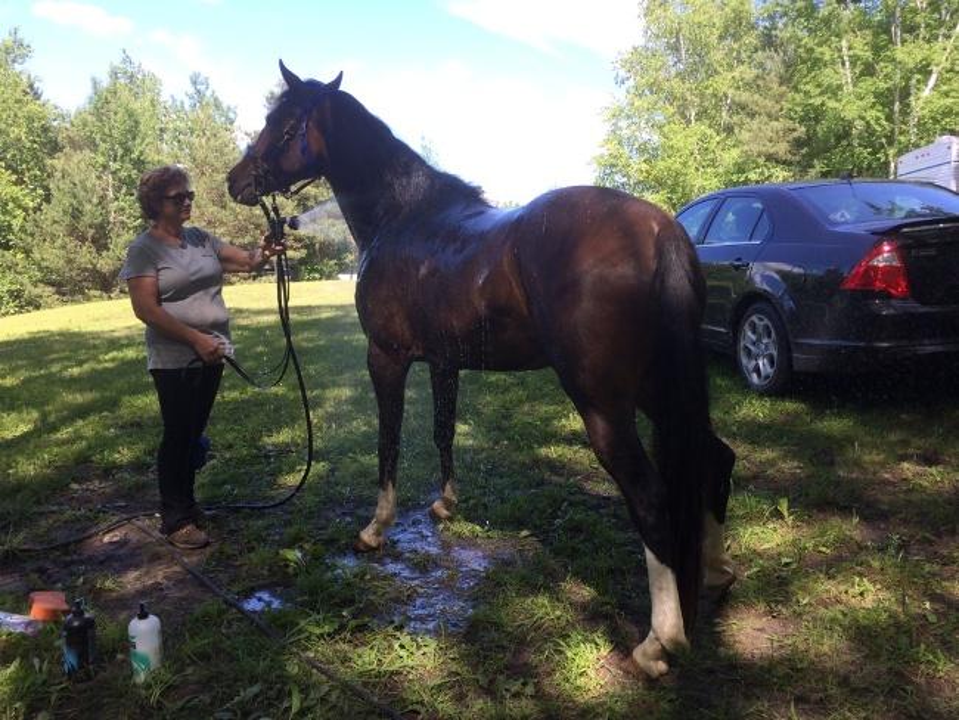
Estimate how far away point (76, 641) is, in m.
2.658
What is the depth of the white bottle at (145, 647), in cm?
262.7
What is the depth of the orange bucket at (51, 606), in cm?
309.4
